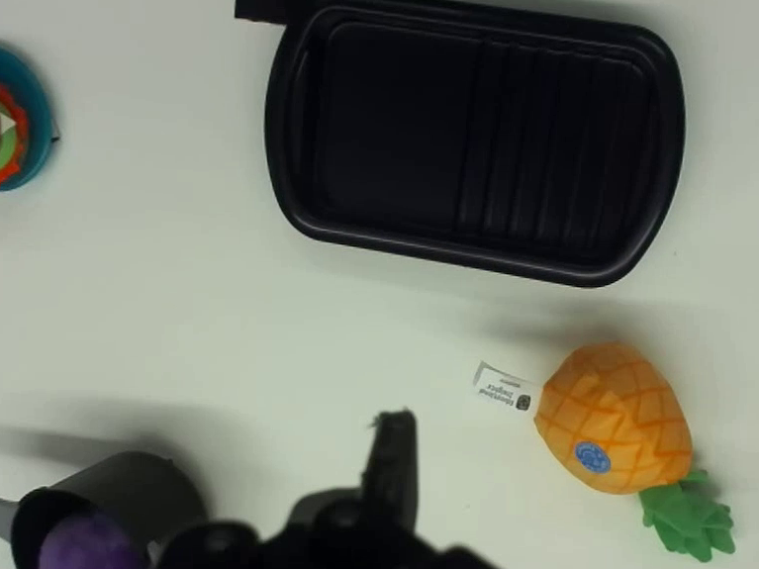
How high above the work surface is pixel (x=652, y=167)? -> 0.020 metres
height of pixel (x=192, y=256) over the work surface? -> 0.000 metres
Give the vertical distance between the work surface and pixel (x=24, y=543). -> 0.071 metres
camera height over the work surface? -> 0.485 metres
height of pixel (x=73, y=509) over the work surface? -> 0.051 metres
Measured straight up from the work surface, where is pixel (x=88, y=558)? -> 0.074 metres
